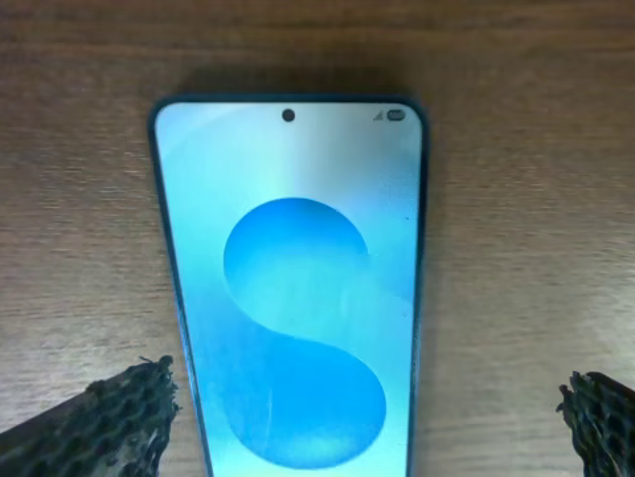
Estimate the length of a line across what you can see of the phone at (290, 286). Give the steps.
Physical span ≈ 7.6 cm
Endpoints: (175, 286), (418, 286)
Span in pixels = 418 − 175 = 243 px
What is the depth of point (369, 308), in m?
0.138
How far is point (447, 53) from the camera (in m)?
0.122
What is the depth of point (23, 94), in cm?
11.9
